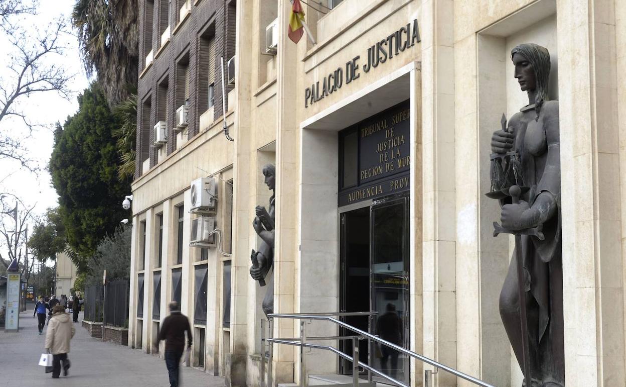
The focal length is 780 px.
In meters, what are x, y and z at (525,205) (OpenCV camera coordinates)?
(1.89, 0.11, 6.95)

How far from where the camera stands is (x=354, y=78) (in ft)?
35.5

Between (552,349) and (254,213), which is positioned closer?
(552,349)

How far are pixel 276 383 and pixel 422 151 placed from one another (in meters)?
5.32

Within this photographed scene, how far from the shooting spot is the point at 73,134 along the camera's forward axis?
4119 cm

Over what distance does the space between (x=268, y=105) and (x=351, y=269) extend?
3434 millimetres

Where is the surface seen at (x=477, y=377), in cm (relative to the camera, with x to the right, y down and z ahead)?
(166, 185, 790)

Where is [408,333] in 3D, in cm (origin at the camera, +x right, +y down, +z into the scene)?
(125, 183, 1030)

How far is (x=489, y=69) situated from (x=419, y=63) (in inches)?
41.4

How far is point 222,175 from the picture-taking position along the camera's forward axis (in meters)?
17.0

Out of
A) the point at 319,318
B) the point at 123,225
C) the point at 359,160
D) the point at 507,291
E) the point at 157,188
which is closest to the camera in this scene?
the point at 507,291

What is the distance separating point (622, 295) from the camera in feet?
20.3

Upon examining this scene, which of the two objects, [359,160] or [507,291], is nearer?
[507,291]

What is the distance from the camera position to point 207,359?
55.9 feet

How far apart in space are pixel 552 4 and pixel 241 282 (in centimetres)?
873

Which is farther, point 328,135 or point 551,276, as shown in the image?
point 328,135

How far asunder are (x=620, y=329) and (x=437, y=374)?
256cm

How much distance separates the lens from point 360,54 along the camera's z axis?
1068cm

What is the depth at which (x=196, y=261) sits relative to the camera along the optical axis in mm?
18781

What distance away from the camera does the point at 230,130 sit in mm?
16219

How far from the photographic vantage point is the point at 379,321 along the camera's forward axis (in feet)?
36.7

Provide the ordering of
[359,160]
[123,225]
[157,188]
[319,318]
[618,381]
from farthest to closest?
[123,225] > [157,188] > [359,160] > [319,318] > [618,381]

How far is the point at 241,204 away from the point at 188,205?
15.2 feet
